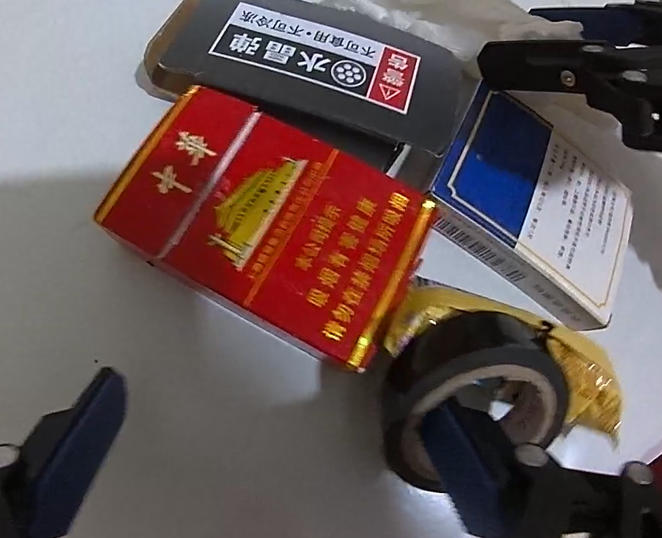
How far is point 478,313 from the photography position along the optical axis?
106 mm

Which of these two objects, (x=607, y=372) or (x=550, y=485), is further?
(x=607, y=372)

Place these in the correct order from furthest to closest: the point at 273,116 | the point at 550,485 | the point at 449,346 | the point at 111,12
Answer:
the point at 111,12
the point at 273,116
the point at 449,346
the point at 550,485

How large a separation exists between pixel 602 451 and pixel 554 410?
7.7 cm

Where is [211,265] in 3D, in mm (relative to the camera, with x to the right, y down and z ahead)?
(-32, -1, 108)

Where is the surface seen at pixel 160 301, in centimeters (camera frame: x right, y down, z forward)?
(-5.4, 1.1, 12.5)

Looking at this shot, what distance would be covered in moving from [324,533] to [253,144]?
0.125 metres

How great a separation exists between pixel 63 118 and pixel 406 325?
0.484 ft

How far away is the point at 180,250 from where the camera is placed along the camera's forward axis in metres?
0.108

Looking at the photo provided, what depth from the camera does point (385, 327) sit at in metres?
0.111

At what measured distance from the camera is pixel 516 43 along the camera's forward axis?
0.118 meters

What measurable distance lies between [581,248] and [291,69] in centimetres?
11.7

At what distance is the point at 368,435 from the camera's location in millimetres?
126

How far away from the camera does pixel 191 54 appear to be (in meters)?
0.120

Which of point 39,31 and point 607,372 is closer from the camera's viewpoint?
point 607,372

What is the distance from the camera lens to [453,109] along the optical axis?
0.417ft

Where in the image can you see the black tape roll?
(475,401)

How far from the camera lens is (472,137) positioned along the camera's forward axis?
0.434 ft
